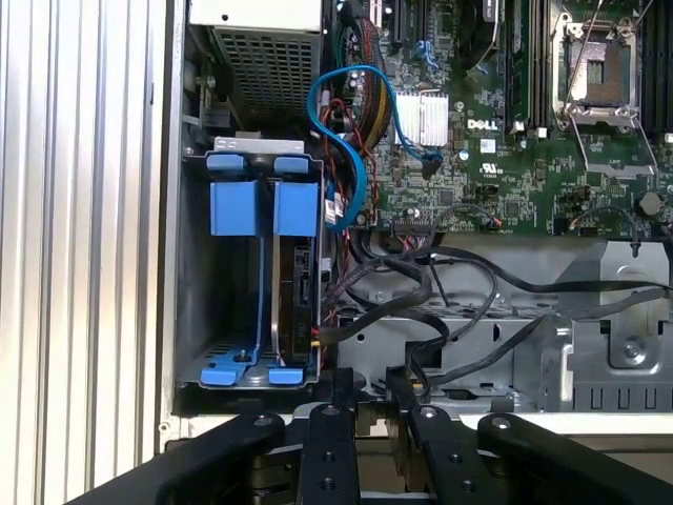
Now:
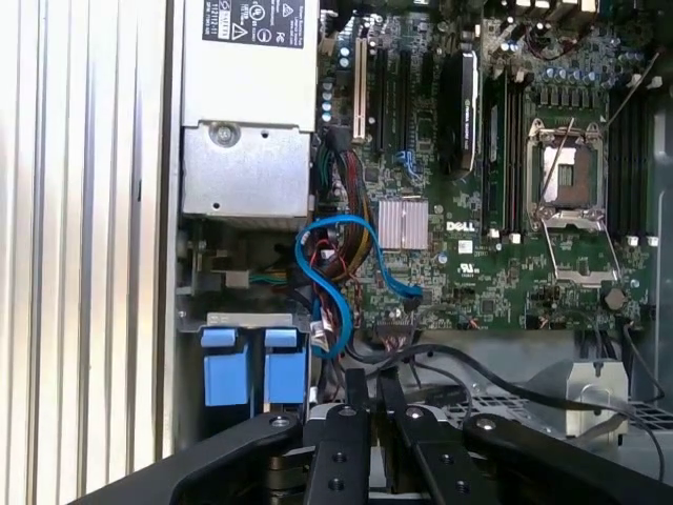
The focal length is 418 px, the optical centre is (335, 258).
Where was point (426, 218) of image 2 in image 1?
[446, 114]
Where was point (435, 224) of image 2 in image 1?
[456, 122]
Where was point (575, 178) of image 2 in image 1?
[606, 75]
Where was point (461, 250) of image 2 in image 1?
[483, 150]
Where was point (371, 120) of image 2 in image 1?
[388, 10]
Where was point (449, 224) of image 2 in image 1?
[470, 122]
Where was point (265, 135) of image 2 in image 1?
out of view
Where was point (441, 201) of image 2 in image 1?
[461, 98]
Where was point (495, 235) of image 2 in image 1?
[520, 127]
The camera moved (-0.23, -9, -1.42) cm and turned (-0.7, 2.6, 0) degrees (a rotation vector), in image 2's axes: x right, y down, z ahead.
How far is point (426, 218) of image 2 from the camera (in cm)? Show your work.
In image 1: (446, 114)
Lens distortion: small
With the camera's turn undone = (446, 114) rotated by (0.7, -2.6, 0) degrees = (426, 110)
Disparity in y = 110 − 218 = -108 px
Pixels from centre = 110 − 258 = -148 px
Depth = (focal length × move down − pixels from centre × move ahead) ÷ disparity = (418 × (-9) − (-148) × (-1.42)) ÷ (-108) = (-3762 − 210.16) ÷ (-108) = -3972.16 ÷ (-108) = 36.8 cm
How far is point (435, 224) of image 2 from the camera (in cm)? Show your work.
In image 1: (456, 122)
Lens distortion: small
With the camera's turn undone = (456, 122) rotated by (0.7, -2.6, 0) degrees = (436, 118)
Disparity in y = 118 − 224 = -106 px
Pixels from centre = 118 − 258 = -140 px
Depth = (focal length × move down − pixels from centre × move ahead) ÷ disparity = (418 × (-9) − (-140) × (-1.42)) ÷ (-106) = (-3762 − 198.8) ÷ (-106) = -3960.8 ÷ (-106) = 37.4 cm
